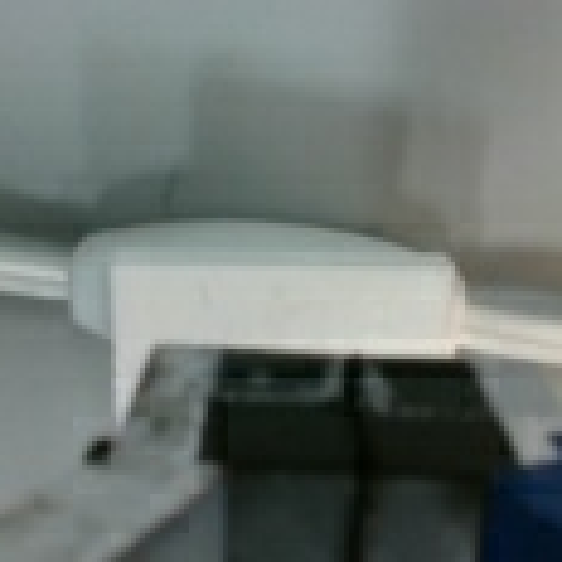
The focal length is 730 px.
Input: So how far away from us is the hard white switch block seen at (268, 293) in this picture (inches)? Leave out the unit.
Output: 3.7
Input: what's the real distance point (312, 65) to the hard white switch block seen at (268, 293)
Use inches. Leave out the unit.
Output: 1.3
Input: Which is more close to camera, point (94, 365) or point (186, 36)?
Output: point (186, 36)
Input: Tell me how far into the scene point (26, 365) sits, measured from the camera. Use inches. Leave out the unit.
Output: 5.3
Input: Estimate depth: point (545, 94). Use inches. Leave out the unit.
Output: 4.1
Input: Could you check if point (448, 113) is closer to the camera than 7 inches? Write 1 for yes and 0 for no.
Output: 1
